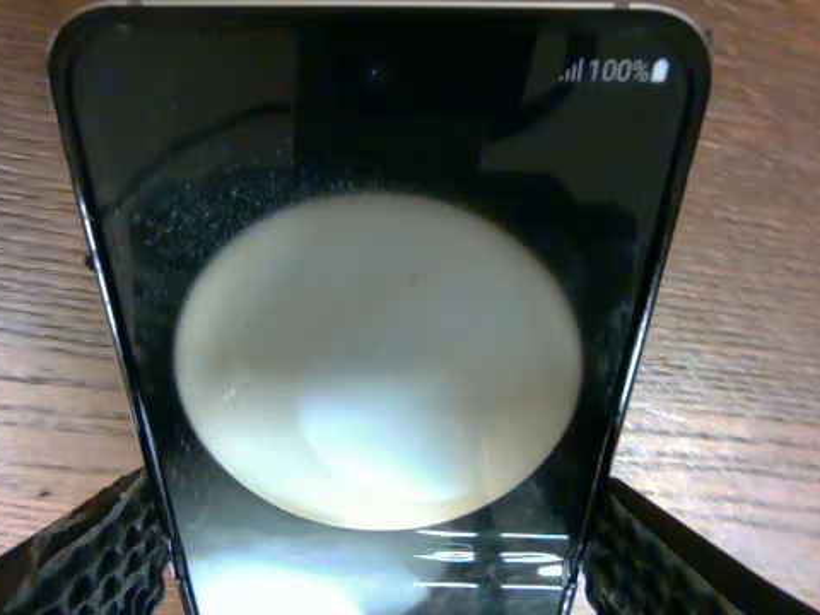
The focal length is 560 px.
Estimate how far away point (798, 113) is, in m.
0.092
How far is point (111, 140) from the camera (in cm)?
6.4
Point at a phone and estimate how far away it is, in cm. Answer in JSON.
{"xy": [509, 110], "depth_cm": 6.2}
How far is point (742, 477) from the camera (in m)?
0.123
